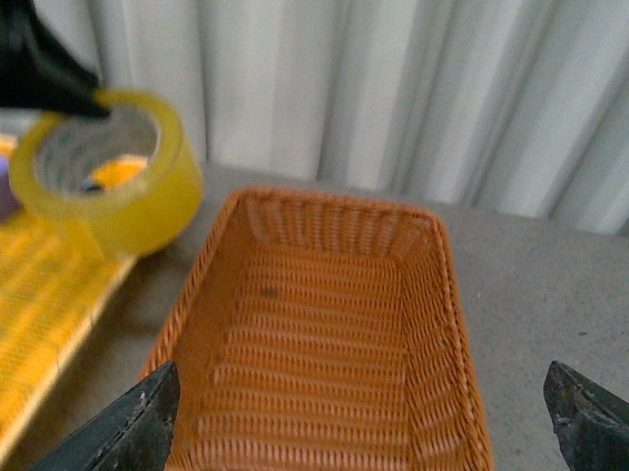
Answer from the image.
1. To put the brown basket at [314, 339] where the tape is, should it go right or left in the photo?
left
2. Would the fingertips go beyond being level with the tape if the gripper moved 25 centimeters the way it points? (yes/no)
yes
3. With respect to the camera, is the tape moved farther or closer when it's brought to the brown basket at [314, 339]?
farther
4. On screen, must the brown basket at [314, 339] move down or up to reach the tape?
up
